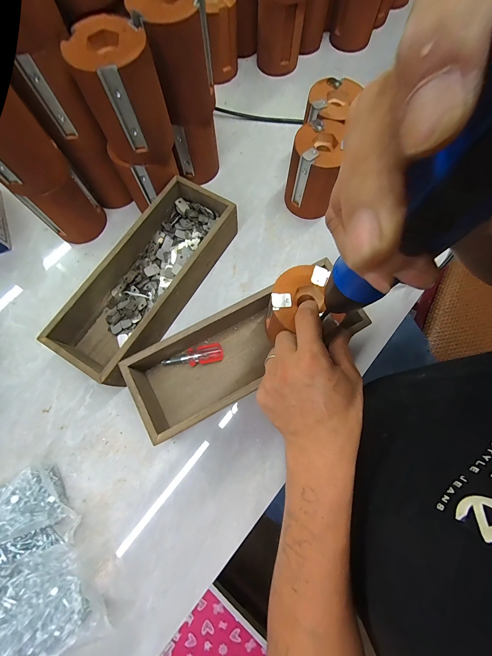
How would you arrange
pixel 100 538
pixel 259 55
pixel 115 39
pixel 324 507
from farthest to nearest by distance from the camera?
1. pixel 259 55
2. pixel 100 538
3. pixel 115 39
4. pixel 324 507

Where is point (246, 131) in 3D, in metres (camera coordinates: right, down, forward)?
(0.000, -0.359, 0.489)

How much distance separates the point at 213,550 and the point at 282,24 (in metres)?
0.803

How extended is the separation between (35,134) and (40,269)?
0.632 ft

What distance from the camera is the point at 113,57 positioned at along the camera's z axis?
0.248 metres

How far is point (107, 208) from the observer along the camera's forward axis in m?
0.443

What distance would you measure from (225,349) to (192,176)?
0.953 ft

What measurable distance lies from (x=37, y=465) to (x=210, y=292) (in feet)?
0.997

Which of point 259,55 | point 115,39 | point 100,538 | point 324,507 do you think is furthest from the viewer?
point 259,55

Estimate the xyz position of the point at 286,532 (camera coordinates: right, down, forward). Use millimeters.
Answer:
(34, 170, 224)

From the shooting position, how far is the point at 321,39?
547 mm

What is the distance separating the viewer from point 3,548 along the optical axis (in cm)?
29.4

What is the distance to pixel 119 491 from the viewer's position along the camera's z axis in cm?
32.7

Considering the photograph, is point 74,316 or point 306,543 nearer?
point 306,543

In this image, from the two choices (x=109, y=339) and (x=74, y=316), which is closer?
(x=74, y=316)

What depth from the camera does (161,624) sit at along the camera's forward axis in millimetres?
291

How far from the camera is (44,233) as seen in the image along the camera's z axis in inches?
17.00

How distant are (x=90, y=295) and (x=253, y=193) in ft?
0.993

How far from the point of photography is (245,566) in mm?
885

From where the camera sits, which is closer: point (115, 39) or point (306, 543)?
point (306, 543)

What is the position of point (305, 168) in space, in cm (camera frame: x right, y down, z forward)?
(7.9, -21.0, 35.3)

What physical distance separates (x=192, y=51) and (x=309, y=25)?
38.5 cm

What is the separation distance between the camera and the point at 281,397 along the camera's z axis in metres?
0.230
